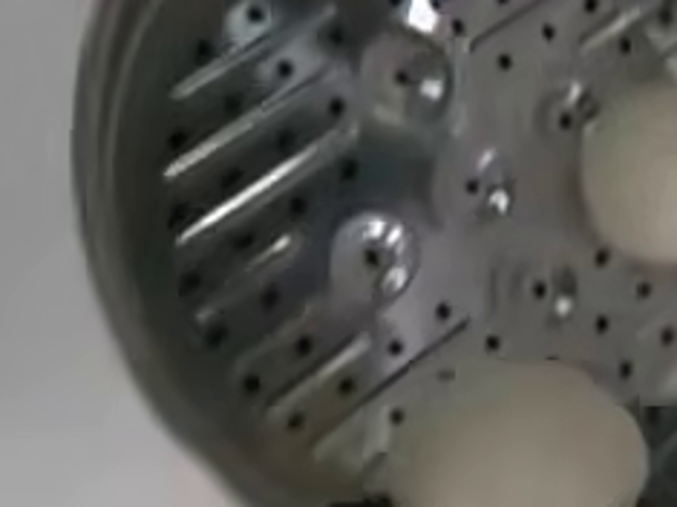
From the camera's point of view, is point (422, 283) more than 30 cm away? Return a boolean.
True
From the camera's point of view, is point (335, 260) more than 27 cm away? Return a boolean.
True
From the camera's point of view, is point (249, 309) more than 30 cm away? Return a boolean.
True
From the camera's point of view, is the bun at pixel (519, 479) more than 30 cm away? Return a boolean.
False
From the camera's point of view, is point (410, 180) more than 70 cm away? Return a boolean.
False
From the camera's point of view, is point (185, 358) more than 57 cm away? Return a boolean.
False
